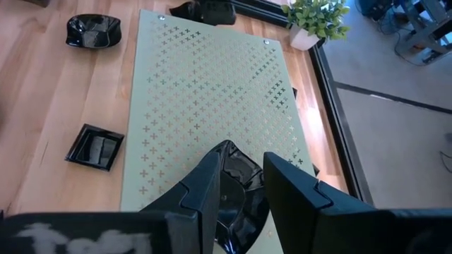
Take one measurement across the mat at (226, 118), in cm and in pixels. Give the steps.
Actual size ≈ 22.4 cm
Edge pixels: (130, 110), (300, 125)
Size in pixels = √((300 − 130)² + (125 − 110)²) = 171 px
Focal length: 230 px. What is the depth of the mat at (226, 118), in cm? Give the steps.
Distance from the camera = focal length × actual size / size in pixels = 230 × 22.4 / 171 = 30.1 cm
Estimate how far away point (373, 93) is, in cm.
228.8
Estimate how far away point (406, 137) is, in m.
2.153
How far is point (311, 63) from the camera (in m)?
0.663
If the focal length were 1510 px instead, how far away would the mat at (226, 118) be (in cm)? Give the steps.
Distance from the camera = focal length × actual size / size in pixels = 1510 × 22.4 / 171 = 197.8 cm
